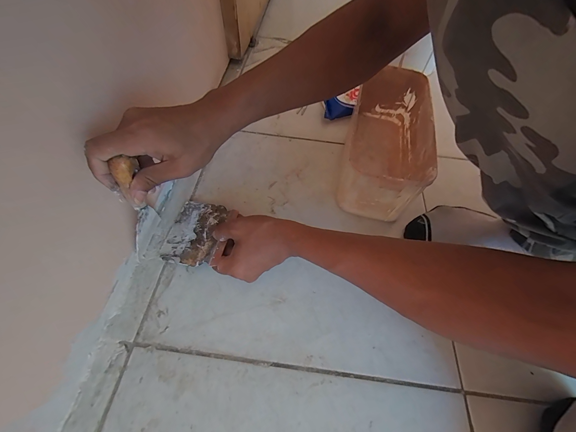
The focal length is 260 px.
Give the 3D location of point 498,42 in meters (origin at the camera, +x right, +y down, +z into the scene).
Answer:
(0.125, -0.104, 0.153)

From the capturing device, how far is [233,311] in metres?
0.34

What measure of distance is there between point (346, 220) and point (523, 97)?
28.3 cm

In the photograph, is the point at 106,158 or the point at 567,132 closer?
the point at 567,132

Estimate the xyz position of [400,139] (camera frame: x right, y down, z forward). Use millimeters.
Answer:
(237, -161, 542)

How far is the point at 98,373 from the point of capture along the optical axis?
0.29 metres

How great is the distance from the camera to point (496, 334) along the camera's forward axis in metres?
0.18

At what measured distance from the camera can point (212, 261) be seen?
35.2cm

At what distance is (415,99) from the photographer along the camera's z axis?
0.50 meters

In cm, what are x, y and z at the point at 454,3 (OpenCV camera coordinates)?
(10.0, -12.8, 15.4)

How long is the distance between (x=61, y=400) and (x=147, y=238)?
0.656 feet

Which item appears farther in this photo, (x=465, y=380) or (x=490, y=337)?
(x=465, y=380)

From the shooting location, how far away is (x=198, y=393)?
29.1cm

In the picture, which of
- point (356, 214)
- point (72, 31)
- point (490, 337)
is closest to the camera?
point (490, 337)

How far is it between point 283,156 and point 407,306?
35.7 centimetres

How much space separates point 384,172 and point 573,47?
0.36 meters

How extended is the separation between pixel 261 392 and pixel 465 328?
22.7 cm

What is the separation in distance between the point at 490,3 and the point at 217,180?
397 mm

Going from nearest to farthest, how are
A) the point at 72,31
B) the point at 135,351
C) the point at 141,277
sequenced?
1. the point at 72,31
2. the point at 135,351
3. the point at 141,277

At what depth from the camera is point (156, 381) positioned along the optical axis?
11.56 inches

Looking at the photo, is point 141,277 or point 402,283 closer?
point 402,283

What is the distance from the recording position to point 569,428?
0.805 feet

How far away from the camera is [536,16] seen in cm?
13.5
